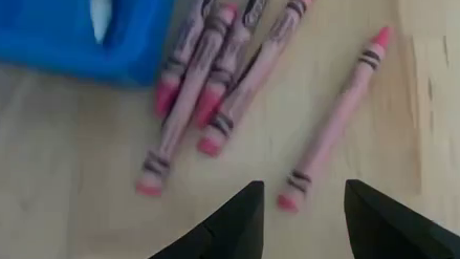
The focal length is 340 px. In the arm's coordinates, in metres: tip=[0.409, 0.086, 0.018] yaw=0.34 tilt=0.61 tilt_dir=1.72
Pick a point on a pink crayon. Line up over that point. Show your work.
Pink crayon: at (298, 184)
Spot straight below the gripper: (297, 196)
Error right in the image ≈ 0.000 m
Error up in the image ≈ 0.004 m
Image right, in the arm's axes = (cos(yaw), sin(yaw)) = (cos(0.34), sin(0.34)) = (0.943, 0.333)
Image up, in the arm's axes = (-sin(yaw), cos(yaw)) = (-0.333, 0.943)
Move = error right × image right + error up × image up = 0.000 × (0.943, 0.333) + 0.004 × (-0.333, 0.943) = (-0.001, 0.004) m
Target = tip + move = (0.409, 0.086) + (-0.001, 0.004) = (0.408, 0.090) m
Length of the move = √((-0.001)² + 0.004²) = 0.004 m
Already lined up (within 0.02 m)? 0.004 < 0.02, so yes
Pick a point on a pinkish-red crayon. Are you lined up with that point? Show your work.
Pinkish-red crayon: at (226, 70)
Spot straight below the gripper: (297, 196)
Error right in the image ≈ -0.029 m
Error up in the image ≈ 0.048 m
Image right, in the arm's axes = (cos(yaw), sin(yaw)) = (cos(0.34), sin(0.34)) = (0.943, 0.333)
Image up, in the arm's axes = (-sin(yaw), cos(yaw)) = (-0.333, 0.943)
Move = error right × image right + error up × image up = -0.029 × (0.943, 0.333) + 0.048 × (-0.333, 0.943) = (-0.043, 0.036) m
Target = tip + move = (0.409, 0.086) + (-0.043, 0.036) = (0.366, 0.122) m
Length of the move = √((-0.043)² + 0.036²) = 0.056 m
Lined up (within 0.02 m)? 0.056 ≥ 0.02, so no
